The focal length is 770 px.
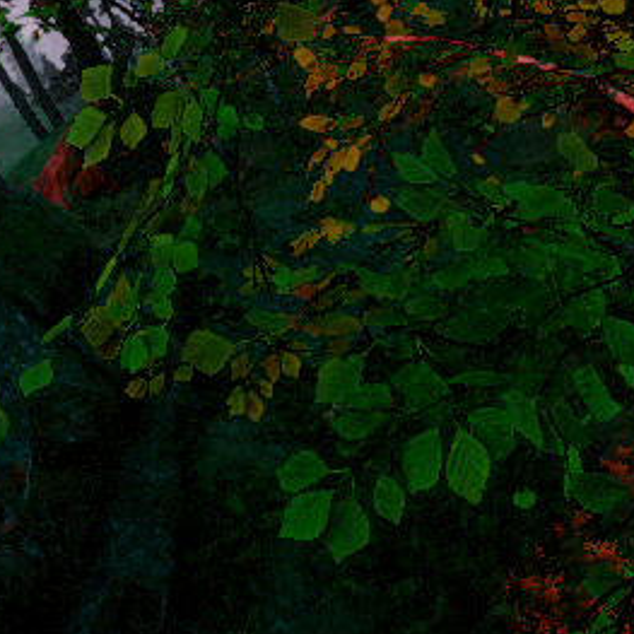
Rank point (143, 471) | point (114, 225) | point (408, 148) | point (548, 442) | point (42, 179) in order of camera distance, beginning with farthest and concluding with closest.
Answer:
point (42, 179), point (114, 225), point (408, 148), point (143, 471), point (548, 442)

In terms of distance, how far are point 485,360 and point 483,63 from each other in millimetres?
6213

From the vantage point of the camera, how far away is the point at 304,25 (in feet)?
5.68

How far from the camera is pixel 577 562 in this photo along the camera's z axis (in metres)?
7.14

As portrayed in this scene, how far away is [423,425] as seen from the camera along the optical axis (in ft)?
29.7

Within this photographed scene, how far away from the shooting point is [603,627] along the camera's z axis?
2116 millimetres

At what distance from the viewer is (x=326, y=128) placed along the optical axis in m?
4.64

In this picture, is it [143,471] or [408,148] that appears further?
[408,148]

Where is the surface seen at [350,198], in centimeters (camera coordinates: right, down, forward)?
(70, -267, 1682)

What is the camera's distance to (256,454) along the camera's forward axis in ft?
29.1

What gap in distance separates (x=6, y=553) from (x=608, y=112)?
323 inches

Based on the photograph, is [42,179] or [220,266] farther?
[42,179]

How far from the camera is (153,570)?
743cm

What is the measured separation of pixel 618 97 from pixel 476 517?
471 cm

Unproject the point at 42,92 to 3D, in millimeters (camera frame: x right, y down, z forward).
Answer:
(-20973, -17170, 55874)

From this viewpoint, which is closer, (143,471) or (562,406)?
(562,406)

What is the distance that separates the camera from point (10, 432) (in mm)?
7405

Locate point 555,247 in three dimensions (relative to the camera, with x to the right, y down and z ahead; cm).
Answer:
(69, -22, 228)

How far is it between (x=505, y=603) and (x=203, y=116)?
619 centimetres

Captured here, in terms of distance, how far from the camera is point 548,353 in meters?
2.30

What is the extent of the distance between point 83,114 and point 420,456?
4.09ft

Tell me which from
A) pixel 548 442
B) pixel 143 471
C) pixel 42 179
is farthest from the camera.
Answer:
pixel 42 179

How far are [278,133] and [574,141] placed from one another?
22799 mm
